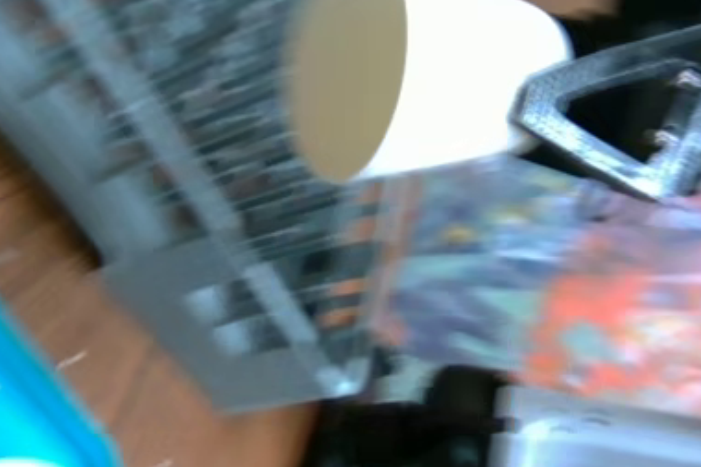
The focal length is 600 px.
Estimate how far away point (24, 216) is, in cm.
33.0
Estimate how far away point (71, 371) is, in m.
0.34
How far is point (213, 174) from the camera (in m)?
0.47
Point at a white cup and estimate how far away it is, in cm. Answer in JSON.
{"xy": [415, 45], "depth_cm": 17.4}
